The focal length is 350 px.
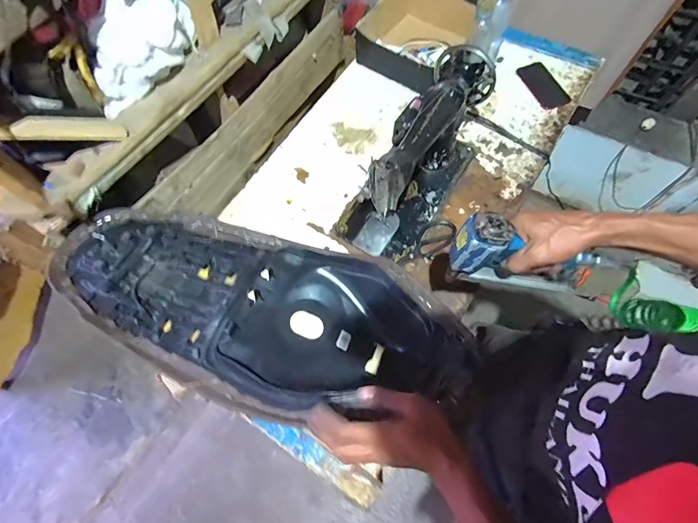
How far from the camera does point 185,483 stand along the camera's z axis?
121.9 centimetres

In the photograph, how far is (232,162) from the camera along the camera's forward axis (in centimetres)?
100.1

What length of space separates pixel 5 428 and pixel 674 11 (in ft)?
10.26

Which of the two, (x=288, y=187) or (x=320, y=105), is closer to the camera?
(x=288, y=187)

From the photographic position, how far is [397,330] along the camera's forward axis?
0.62 metres

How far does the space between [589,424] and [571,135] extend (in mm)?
1332

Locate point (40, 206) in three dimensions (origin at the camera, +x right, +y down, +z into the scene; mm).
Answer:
(-560, -101, 642)

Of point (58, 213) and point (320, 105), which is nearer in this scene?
point (58, 213)

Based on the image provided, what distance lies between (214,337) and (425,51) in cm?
89.3

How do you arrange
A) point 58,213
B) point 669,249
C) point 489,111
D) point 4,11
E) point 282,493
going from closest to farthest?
point 669,249 → point 4,11 → point 58,213 → point 489,111 → point 282,493

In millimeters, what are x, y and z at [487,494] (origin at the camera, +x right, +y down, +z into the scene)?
(139, 234, 354)

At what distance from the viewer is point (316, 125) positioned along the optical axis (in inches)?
35.77

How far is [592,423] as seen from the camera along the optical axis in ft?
0.98

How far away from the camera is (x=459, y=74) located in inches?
27.99

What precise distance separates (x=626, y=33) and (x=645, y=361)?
5.949 feet

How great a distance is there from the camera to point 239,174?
40.51 inches

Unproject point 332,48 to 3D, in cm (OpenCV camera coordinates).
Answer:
(-5.1, -65.2, 108.0)

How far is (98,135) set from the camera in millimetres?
690

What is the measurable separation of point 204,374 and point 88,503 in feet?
4.08

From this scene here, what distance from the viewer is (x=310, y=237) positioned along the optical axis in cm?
78.3

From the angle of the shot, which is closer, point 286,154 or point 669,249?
point 669,249

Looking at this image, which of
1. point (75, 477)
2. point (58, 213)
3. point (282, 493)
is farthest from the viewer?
point (75, 477)

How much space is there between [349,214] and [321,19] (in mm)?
674
